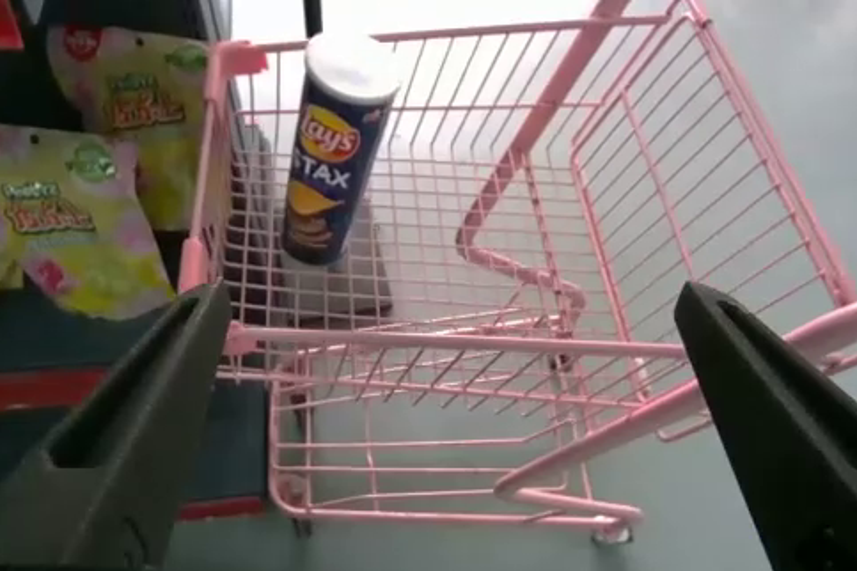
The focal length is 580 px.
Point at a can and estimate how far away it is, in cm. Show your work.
Pixel: (323, 151)
Endpoints: (293, 144), (374, 156)
Size in the image = sqrt((374 - 293)**2 + (156 - 144)**2) = 82 px
Real size ~ 6.3 cm
Distance = focal length * real size / size in the image = 580 * 6.3 / 82 = 44.6 cm
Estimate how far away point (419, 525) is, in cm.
103.9
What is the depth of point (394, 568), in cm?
100.6
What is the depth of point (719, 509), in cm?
112.9
